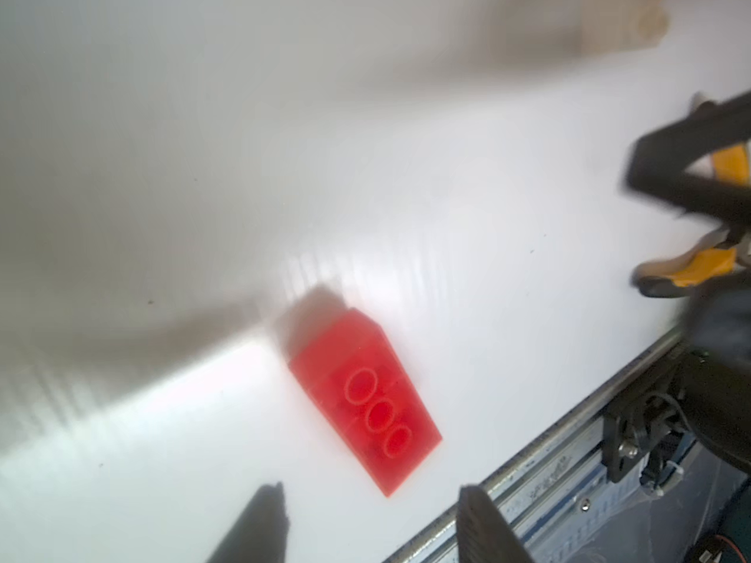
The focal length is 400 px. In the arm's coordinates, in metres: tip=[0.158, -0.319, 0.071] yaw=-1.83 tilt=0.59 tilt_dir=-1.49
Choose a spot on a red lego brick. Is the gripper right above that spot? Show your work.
Red lego brick: at (348, 368)
Spot straight below the gripper: (284, 387)
Gap right in the image ~ 0.014 m
Gap up in the image ~ 0.012 m
Image right, in the arm's axes = (cos(yaw), sin(yaw)) = (cos(-1.83), sin(-1.83)) = (-0.256, -0.967)
Image up, in the arm's axes = (-sin(yaw), cos(yaw)) = (0.967, -0.256)
Move = gap right * image right + gap up * image up = 0.014 * (-0.256, -0.967) + 0.012 * (0.967, -0.256) = (0.008, -0.017) m
Target = tip + move = (0.158, -0.319) + (0.008, -0.017) = (0.166, -0.336) m
Length of the move = sqrt(0.008**2 + (-0.017)**2) = 0.019 m
Lined up (within 0.02 m)? 0.019 < 0.02, so yes
